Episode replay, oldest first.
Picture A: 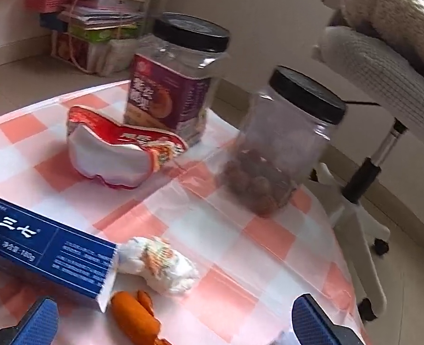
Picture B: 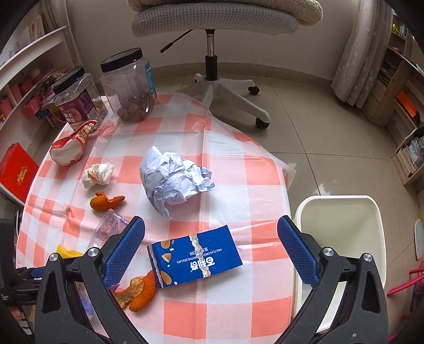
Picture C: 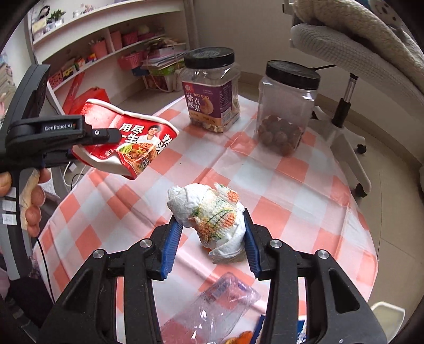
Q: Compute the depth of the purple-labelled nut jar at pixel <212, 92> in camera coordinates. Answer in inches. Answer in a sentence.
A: In this image, the depth of the purple-labelled nut jar at pixel <212, 92> is roughly 10.4 inches.
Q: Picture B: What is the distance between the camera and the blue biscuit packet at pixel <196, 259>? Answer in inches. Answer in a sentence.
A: The camera depth at the blue biscuit packet at pixel <196, 259> is 6.6 inches.
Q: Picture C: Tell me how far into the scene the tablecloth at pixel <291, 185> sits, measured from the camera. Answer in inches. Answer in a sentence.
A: Looking through the camera, the tablecloth at pixel <291, 185> is about 10.1 inches away.
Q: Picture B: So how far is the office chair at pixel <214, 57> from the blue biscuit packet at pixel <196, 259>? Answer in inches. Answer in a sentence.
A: A straight line from the office chair at pixel <214, 57> to the blue biscuit packet at pixel <196, 259> would be 27.1 inches long.
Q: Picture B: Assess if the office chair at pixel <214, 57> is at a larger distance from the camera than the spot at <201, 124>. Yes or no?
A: yes
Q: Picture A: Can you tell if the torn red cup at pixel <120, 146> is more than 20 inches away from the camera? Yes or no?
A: no
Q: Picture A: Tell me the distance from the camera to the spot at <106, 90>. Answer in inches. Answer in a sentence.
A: The distance from the camera to the spot at <106, 90> is 18.6 inches.
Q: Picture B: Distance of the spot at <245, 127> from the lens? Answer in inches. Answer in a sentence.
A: The distance from the camera to the spot at <245, 127> comes out to 27.5 inches.
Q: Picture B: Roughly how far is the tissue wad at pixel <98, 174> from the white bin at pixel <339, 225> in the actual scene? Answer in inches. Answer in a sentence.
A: A string stretched from the tissue wad at pixel <98, 174> to the white bin at pixel <339, 225> would measure 19.6 inches.
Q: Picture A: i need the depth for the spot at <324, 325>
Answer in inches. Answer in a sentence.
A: The range from the camera to the spot at <324, 325> is 3.3 inches.
